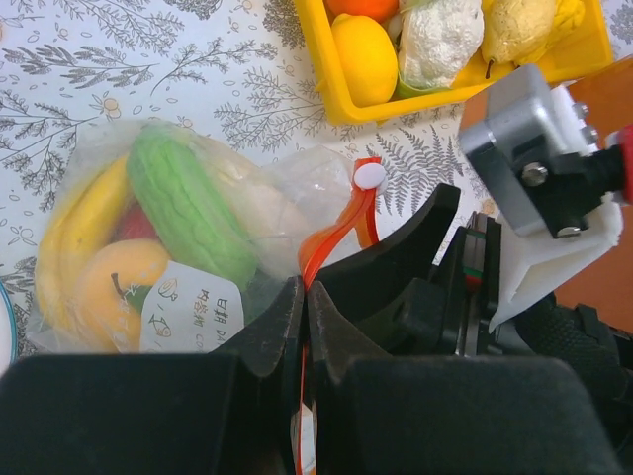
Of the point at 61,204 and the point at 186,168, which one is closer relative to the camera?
the point at 186,168

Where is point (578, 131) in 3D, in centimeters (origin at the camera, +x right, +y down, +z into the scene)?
(6.7, -2.7, 9.6)

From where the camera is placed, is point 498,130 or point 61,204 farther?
point 61,204

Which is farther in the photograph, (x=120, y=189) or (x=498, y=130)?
(x=120, y=189)

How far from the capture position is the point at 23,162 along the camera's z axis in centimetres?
30.5

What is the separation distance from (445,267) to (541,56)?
466 millimetres

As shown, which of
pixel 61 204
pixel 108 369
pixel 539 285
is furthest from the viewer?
pixel 61 204

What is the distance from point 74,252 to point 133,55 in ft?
0.626

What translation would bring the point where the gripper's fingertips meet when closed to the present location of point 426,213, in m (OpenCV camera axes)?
(0.053, -0.030, 0.022)

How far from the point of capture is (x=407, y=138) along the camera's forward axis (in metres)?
0.427

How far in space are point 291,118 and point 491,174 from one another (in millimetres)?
303

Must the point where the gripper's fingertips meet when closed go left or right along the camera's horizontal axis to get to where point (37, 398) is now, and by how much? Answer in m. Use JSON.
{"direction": "left", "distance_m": 0.020}

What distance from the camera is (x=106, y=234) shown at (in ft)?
0.814

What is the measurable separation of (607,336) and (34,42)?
0.426m

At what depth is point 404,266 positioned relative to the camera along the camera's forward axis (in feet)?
0.622

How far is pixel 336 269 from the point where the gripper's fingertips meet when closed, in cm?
6.0

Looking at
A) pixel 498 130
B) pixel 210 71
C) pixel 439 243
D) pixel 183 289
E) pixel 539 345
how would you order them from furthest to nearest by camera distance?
pixel 210 71 → pixel 183 289 → pixel 439 243 → pixel 539 345 → pixel 498 130

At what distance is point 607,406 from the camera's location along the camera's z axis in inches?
5.43

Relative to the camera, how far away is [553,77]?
16.49 inches

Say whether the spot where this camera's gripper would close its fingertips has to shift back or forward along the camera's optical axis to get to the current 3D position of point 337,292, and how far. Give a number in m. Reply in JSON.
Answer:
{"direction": "forward", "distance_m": 0.063}

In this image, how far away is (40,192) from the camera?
0.308 meters

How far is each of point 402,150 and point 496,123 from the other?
0.334 meters

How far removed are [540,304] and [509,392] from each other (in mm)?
141

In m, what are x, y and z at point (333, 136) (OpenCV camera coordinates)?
(0.026, -0.107, 0.397)

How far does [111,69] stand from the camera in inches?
12.99

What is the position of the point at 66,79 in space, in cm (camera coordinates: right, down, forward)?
(-20.1, -13.4, 31.8)

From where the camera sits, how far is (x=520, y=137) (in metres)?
0.098
